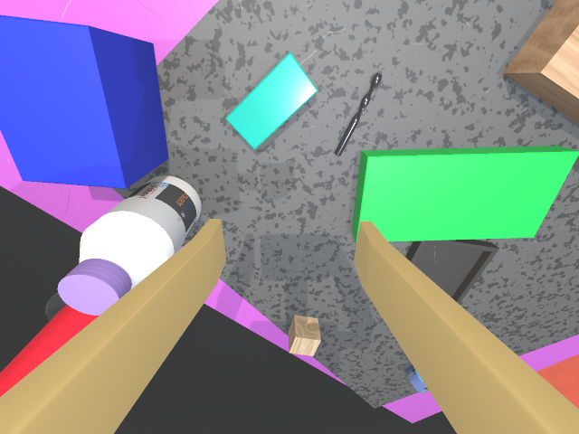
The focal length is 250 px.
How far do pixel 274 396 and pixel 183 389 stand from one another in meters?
0.684

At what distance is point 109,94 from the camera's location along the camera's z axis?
0.132 metres

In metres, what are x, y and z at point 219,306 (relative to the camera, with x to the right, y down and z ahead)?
(-0.084, 0.108, 0.299)

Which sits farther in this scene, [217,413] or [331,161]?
[217,413]

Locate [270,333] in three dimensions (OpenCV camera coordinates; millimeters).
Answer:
(-25, 151, 325)

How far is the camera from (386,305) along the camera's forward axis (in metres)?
0.091

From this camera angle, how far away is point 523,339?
344 millimetres

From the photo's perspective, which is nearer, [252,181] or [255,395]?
[252,181]

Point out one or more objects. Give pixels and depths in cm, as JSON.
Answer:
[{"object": "box", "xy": [459, 191], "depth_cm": 21.0}, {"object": "bottle", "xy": [130, 243], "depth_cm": 14.7}, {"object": "cube", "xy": [304, 335], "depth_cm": 28.6}, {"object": "tray", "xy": [452, 262], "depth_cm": 27.1}, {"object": "block", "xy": [272, 101], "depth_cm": 17.6}]

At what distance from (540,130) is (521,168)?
3.9cm

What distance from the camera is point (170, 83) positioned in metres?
0.185

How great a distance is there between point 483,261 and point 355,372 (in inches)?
9.39

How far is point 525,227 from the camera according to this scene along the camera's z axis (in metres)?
0.230

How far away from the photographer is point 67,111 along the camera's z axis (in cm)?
13.1

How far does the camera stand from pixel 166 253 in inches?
6.45

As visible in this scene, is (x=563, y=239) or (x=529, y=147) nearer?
(x=529, y=147)

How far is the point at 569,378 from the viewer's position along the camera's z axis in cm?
161.4

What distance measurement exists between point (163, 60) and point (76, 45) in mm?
69
